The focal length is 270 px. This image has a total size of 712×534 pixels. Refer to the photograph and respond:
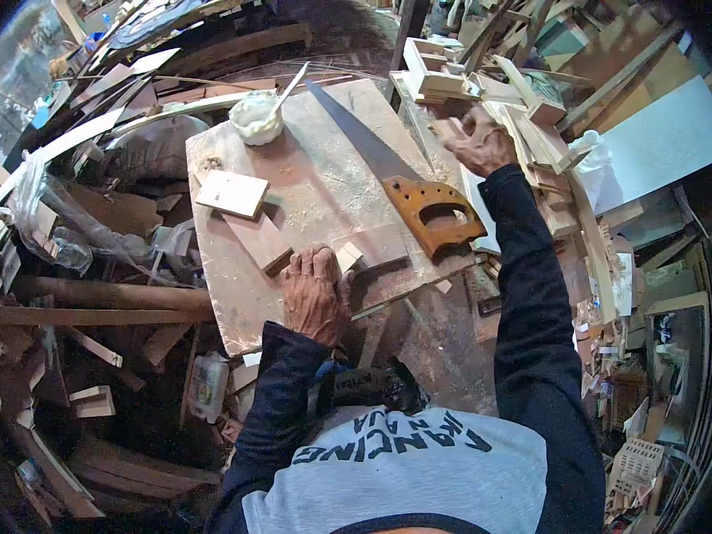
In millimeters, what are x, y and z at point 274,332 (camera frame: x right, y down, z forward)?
(-101, 81, 323)

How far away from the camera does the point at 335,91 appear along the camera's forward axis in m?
0.46

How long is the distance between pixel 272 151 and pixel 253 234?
16.3 centimetres

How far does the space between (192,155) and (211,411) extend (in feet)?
4.14

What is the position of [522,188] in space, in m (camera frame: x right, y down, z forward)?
(0.200, -0.095, 0.275)

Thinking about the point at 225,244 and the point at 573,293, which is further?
the point at 573,293

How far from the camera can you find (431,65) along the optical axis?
464 mm

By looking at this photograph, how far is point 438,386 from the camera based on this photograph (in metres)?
1.29

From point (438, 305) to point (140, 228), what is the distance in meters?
1.43

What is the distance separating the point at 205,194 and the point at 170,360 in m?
1.05

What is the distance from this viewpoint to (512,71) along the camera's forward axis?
1.605 ft

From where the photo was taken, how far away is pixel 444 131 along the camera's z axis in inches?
14.13

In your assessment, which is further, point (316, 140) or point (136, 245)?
point (136, 245)

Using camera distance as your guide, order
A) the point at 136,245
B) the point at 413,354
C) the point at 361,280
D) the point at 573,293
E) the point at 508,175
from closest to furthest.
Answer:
the point at 508,175, the point at 361,280, the point at 573,293, the point at 136,245, the point at 413,354

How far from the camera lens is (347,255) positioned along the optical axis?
1.139ft

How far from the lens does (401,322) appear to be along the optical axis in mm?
1342

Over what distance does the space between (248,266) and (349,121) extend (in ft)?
1.01

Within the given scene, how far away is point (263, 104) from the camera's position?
40.6 cm

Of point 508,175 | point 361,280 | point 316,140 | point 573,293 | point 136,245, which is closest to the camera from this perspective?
point 508,175

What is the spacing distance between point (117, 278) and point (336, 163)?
98.0cm

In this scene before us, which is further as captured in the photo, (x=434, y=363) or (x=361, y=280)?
(x=434, y=363)

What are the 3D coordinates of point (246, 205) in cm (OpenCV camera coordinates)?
(-15.7, -9.0, 36.5)

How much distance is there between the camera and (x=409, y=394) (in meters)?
0.44
